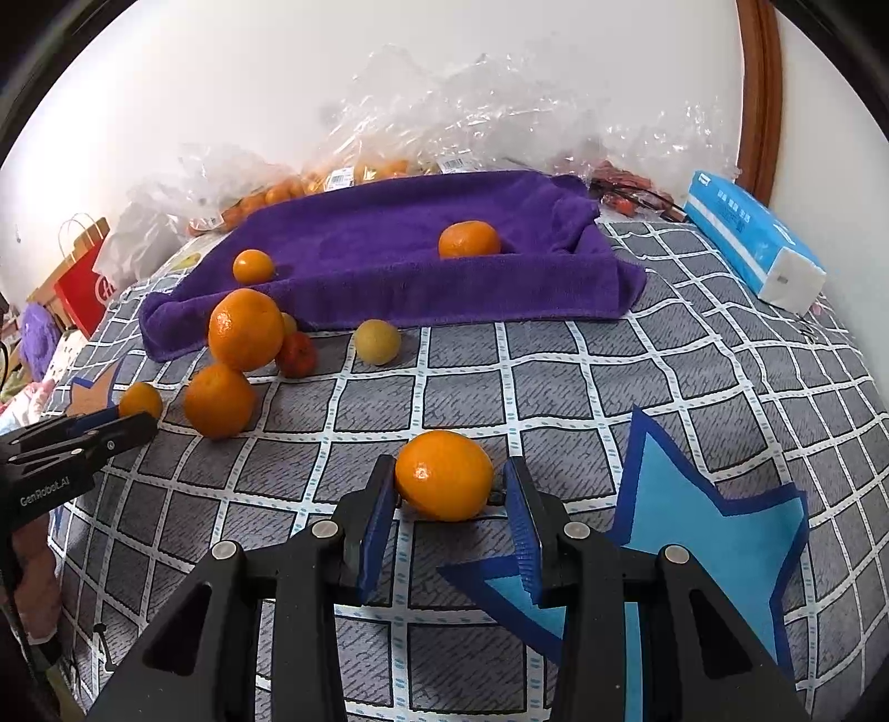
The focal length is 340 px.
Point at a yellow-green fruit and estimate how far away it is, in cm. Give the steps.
Location: (378, 342)
Opposite edges: (354, 342), (401, 342)
Size in pixels = 401 − 354 = 47 px
True size ≈ 2.5 cm
Distance = focal length × true size ÷ size in pixels = 340 × 2.5 ÷ 47 = 18.1 cm
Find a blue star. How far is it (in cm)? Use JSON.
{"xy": [695, 517], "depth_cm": 10.2}
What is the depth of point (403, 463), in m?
0.107
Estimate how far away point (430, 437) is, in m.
0.111
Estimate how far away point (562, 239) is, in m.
0.228
